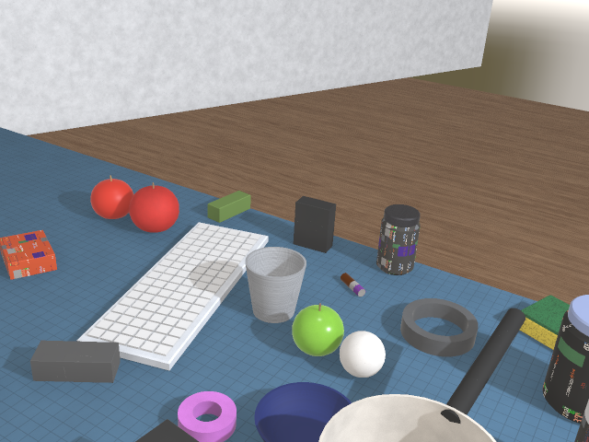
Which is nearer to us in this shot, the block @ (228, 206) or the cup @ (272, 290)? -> The cup
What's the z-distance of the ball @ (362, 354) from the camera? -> 773 millimeters
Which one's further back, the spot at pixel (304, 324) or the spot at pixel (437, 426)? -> The spot at pixel (304, 324)
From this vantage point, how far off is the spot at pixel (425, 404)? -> 637 millimeters
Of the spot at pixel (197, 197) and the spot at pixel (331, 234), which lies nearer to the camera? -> The spot at pixel (331, 234)
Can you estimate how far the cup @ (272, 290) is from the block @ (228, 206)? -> 336 millimeters
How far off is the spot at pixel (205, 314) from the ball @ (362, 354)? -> 232 millimeters
